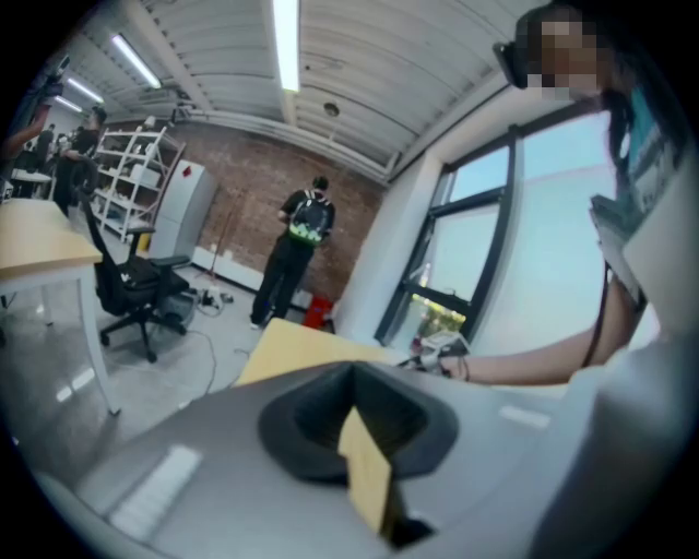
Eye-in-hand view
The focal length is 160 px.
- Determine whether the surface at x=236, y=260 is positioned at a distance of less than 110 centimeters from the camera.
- No.
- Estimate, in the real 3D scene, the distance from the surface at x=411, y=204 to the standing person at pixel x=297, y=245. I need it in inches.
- Approximately 50.1 inches.
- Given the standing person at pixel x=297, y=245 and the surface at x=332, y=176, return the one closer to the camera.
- The standing person at pixel x=297, y=245.
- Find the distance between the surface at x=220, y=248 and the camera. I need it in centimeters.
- Approximately 227.2 centimeters.
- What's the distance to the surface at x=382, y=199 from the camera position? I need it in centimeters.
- Approximately 274.1 centimeters.
